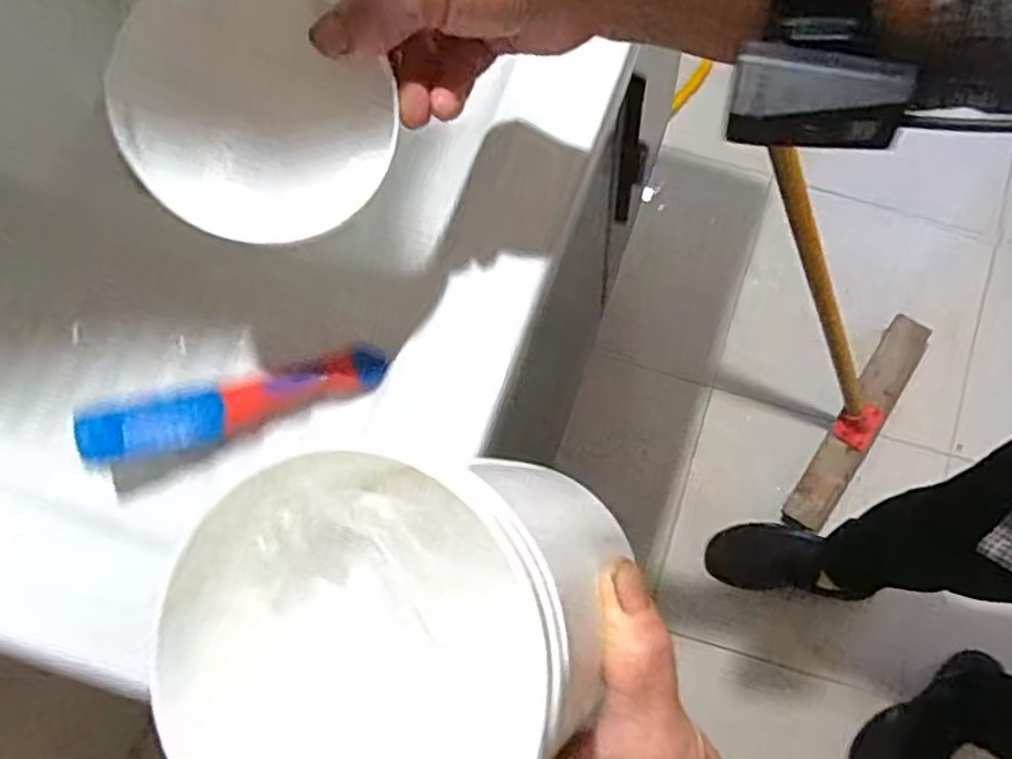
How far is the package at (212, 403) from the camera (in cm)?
42.4
